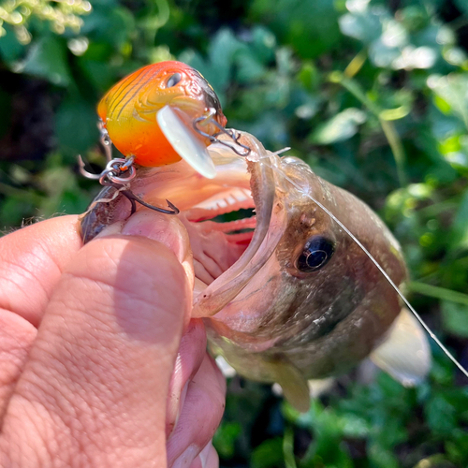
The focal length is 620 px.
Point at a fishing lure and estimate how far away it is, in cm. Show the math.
Pixel: (159, 124)
Opposite edges: (84, 175), (212, 89)
Size in the image = √((212 - 84)² + (175 - 89)²) = 154 px
Actual size ≈ 2.6 cm
Depth = focal length × actual size / size in the image = 620 × 2.6 / 154 = 10.5 cm
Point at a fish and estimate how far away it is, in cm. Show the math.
Pixel: (285, 269)
Opposite edges: (138, 168), (425, 375)
Size in the image = √((425 - 138)² + (375 - 168)²) = 354 px
Actual size ≈ 8.3 cm
Depth = focal length × actual size / size in the image = 620 × 8.3 / 354 = 14.5 cm
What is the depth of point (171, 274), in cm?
11.1
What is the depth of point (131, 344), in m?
0.108
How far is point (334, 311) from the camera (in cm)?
15.3
